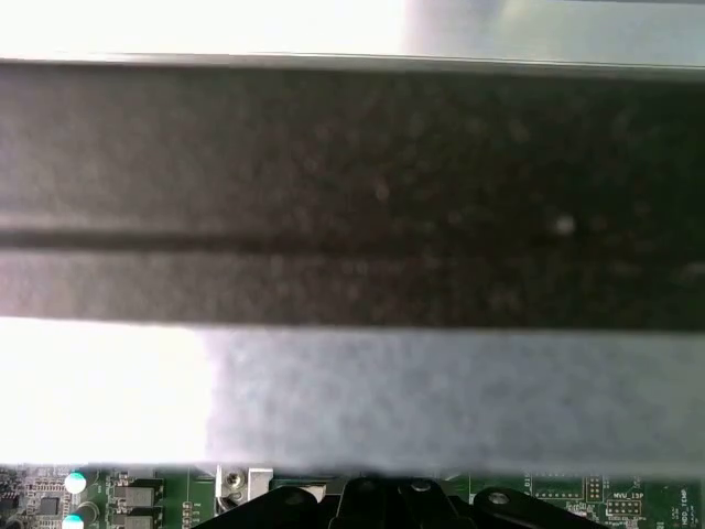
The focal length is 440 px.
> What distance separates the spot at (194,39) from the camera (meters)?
~0.196 m.
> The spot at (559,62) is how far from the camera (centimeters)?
~19.7 cm.
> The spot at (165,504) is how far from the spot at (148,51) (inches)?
~7.5 in.
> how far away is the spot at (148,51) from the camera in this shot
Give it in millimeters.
~195 mm.
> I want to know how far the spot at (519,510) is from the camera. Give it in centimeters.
~9.4 cm.
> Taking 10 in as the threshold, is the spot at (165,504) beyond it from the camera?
No.
